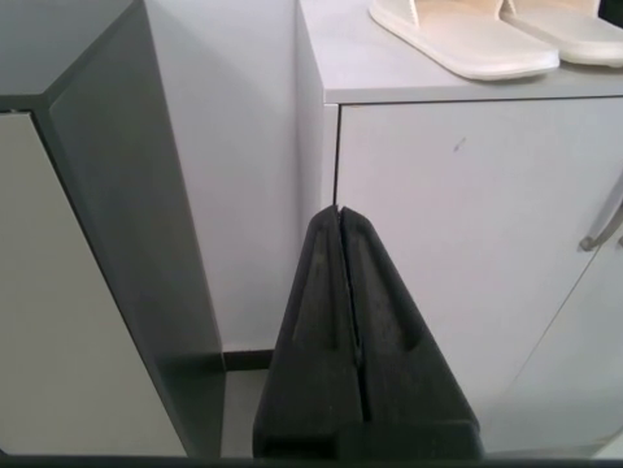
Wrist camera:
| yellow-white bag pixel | not in this picture |
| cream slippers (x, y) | (x=514, y=31) |
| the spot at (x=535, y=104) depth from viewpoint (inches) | 10.3 |
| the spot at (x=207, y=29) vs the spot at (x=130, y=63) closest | spot at (x=130, y=63) |
